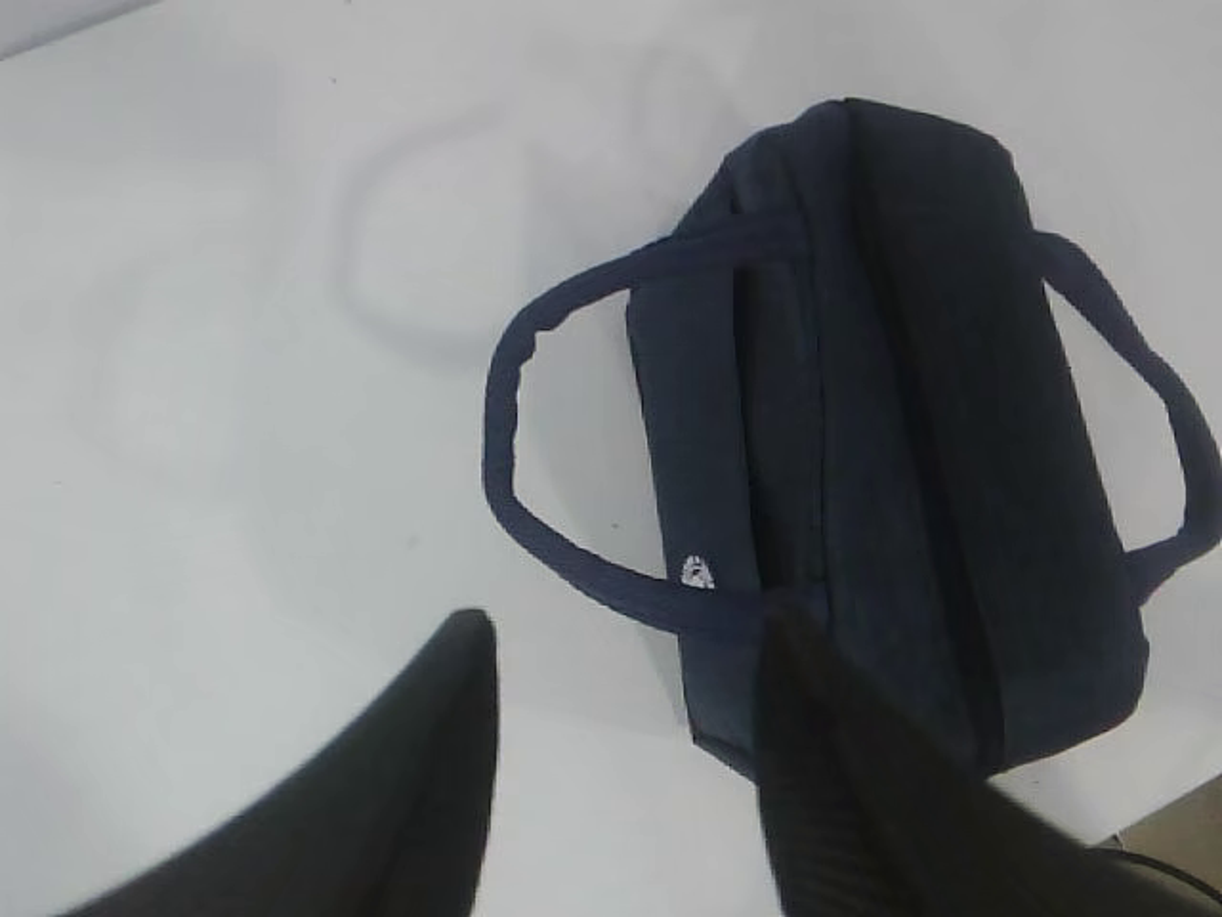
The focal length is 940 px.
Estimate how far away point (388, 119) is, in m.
0.486
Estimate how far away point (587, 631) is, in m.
0.450
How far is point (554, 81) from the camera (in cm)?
49.6
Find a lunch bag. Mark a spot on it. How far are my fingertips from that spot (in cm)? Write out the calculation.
Where the fingertips would meet: at (633, 704), depth ≈ 12.0 cm
Lunch bag: at (871, 453), depth ≈ 27.9 cm
Forward = object depth − fingertip depth = 27.9 − 12.0 = 15.9 cm
Right of the fingertips ≈ 7.4 cm
Down from the fingertips ≈ -2.7 cm
Distance = √(forward² + right² + down²) = √(15.9² + 7.4² + (-2.7)²) = 17.7 cm
